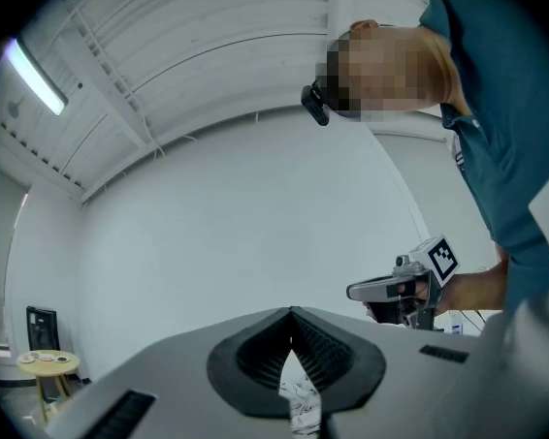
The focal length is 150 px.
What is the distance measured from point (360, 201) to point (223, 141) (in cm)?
114.2

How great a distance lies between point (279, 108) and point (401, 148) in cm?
115.6

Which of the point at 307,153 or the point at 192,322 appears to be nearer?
the point at 192,322

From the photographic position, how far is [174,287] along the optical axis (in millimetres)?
745

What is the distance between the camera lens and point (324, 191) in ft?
2.648

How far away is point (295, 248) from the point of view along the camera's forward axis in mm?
713

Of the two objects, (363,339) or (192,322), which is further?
(192,322)

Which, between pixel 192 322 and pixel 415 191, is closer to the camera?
pixel 192 322

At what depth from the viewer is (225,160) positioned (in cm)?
104.7

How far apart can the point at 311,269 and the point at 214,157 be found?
1067 millimetres

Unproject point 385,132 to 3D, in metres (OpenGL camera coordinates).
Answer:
(1.040, 0.866, -1.082)

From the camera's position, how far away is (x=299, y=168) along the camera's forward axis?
2.945 feet

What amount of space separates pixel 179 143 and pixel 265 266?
57.97 inches

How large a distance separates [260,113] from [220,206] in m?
0.951

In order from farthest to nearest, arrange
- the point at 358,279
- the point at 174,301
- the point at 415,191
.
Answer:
the point at 415,191, the point at 174,301, the point at 358,279

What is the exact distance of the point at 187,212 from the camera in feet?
3.062

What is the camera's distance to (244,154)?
103.0 centimetres

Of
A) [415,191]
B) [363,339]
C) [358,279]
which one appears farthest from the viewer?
[415,191]

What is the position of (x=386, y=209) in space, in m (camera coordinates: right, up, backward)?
(0.642, 0.067, -0.711)

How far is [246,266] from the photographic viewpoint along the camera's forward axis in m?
0.724

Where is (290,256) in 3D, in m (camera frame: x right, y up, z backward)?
(0.078, -0.182, -0.702)

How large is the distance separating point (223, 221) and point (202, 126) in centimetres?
96.3

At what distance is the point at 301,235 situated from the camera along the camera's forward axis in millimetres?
731
